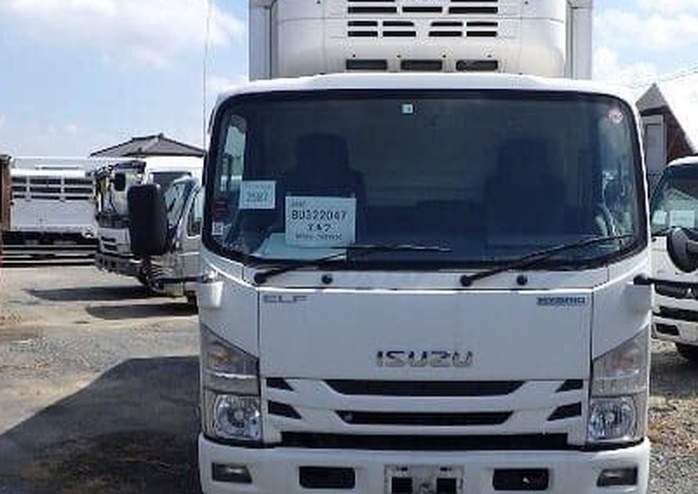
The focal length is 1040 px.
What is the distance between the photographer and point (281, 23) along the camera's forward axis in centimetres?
601

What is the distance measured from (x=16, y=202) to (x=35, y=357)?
17.0m

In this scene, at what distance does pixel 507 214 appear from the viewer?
480cm

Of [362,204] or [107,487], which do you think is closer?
[362,204]

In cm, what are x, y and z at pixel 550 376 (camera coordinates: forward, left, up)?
(454, -89, -57)

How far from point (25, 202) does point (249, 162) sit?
935 inches

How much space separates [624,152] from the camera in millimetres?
4890

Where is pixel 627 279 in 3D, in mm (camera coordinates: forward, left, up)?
(4636, -1259, -146)

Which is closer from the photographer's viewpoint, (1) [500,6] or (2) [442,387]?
(2) [442,387]

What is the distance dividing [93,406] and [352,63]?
4.35m

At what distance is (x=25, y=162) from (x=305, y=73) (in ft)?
77.1

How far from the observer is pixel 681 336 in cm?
1035

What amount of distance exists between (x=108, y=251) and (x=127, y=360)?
8.08m

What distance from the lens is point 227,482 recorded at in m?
4.69

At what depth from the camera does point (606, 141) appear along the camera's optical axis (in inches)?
193

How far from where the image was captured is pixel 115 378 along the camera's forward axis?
1007 centimetres

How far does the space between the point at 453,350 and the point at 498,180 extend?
875 millimetres

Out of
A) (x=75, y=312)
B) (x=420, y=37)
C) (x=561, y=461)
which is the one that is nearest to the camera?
(x=561, y=461)

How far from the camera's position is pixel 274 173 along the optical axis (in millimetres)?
4959

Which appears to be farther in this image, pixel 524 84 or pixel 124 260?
pixel 124 260

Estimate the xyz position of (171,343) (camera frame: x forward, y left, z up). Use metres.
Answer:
(12.49, 2.11, -1.15)

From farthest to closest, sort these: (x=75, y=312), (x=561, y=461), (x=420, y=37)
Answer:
(x=75, y=312), (x=420, y=37), (x=561, y=461)

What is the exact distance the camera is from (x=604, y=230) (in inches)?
188
